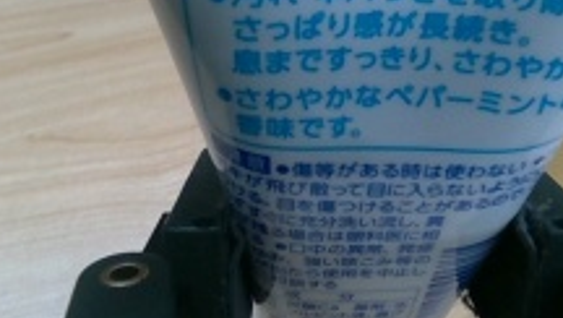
<question>From where this photo was taken, how far away is pixel [160, 121]? Tell me briefly.</question>
<answer>The distance between the lens and pixel [160, 121] is 24.6 cm.</answer>
<question>From where this photo was taken, how far away is pixel [491, 295]? Tell me briefly.</question>
<answer>The distance between the lens and pixel [491, 295] is 8.7 cm.</answer>
<question>From where this photo was taken, how far away is pixel [19, 139]? Tell me briefly.</question>
<answer>The distance between the lens and pixel [19, 139] is 23.5 cm.</answer>
<question>From where this photo was taken, how far away is pixel [35, 306]? Tell me briefly.</question>
<answer>The distance between the lens and pixel [35, 306] is 19.8 cm.</answer>
<question>From where this photo was taken, how far away is pixel [553, 256]? Tell me briefly.</question>
<answer>The distance between the lens and pixel [553, 256] is 7.4 cm.</answer>
<question>From where this photo was taken, how far away is pixel [342, 165]? Tell me briefly.</question>
<answer>The distance between the lens and pixel [342, 165] is 6.4 cm.</answer>
<question>What's the depth of pixel [147, 136] in this frame? Tell me briefly.</question>
<answer>The scene depth at pixel [147, 136] is 24.1 cm.</answer>
